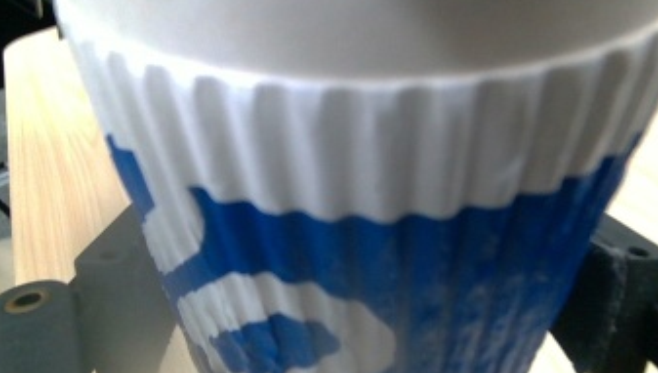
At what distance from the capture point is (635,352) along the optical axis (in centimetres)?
7.3

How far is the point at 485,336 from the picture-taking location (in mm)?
62

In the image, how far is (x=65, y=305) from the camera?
0.058 meters

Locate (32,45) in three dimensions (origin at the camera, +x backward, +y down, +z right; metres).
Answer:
(-0.465, -0.162, -0.341)

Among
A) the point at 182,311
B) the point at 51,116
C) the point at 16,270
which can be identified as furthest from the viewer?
the point at 51,116

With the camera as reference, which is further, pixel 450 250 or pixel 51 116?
pixel 51 116

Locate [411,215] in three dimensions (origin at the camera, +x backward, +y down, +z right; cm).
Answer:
(-4.8, 0.3, 0.9)

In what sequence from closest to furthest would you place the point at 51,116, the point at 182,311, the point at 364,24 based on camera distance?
1. the point at 364,24
2. the point at 182,311
3. the point at 51,116

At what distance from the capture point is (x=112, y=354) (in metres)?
0.066

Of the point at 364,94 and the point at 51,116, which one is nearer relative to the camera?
the point at 364,94

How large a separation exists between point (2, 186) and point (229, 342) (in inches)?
59.71

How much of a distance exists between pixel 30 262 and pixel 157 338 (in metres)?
0.274

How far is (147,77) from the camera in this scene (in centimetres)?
4.2

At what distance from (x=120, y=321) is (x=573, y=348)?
79 mm

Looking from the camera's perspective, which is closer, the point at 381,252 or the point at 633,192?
the point at 381,252

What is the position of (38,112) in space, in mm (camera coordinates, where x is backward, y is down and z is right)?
(-389, -71, -278)

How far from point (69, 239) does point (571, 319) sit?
1.023 ft

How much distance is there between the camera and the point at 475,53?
0.136 ft

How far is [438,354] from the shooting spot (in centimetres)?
6.2

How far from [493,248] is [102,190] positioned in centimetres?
33.0

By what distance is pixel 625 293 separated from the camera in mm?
70

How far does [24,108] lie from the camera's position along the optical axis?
39.5 centimetres

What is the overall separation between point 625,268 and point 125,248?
7.9 cm
